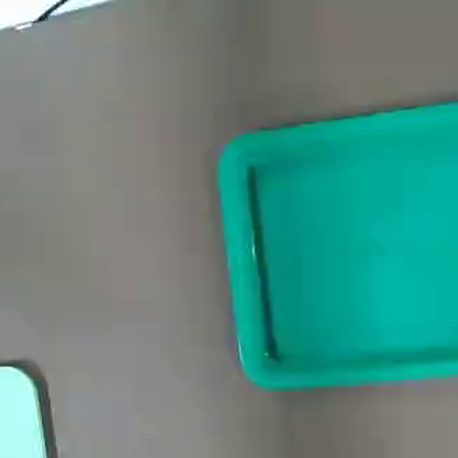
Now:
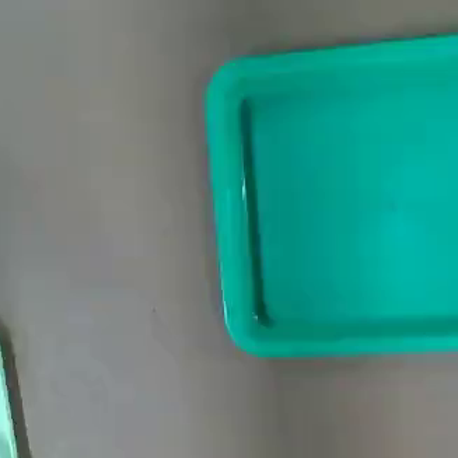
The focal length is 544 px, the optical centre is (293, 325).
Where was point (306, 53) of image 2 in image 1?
[302, 127]
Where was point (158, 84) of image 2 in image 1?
[177, 157]
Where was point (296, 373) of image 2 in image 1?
[305, 404]
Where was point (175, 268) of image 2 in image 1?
[194, 314]
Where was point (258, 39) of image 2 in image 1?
[261, 117]
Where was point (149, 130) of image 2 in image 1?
[169, 196]
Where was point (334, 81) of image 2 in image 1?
[327, 149]
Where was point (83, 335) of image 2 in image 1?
[112, 378]
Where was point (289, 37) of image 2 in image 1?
[287, 114]
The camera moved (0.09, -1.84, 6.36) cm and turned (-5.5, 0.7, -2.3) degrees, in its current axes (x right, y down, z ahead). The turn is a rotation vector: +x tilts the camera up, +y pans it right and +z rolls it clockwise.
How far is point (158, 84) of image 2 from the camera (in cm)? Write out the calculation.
Match in image 1: (177, 157)
Lens distortion: small
Corrected for the turn = (177, 157) rotated by (5.5, -0.7, 2.3) degrees = (174, 92)
Disparity in x = 174 - 158 = 16 px
Pixels from centre = 174 - 293 = -119 px
Depth = (focal length · move right - pixels from centre · move ahead) / disparity = (544 · 0.09 - (-119) · 6.36) / 16 = (48.96 - (-756.84)) / 16 = 805.8 / 16 = 50.4 cm
